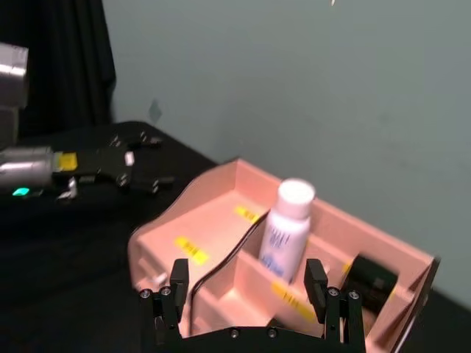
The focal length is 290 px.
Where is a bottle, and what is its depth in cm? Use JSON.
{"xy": [288, 220], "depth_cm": 27.5}
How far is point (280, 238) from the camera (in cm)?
28.2
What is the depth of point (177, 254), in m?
0.331
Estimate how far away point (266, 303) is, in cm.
30.4
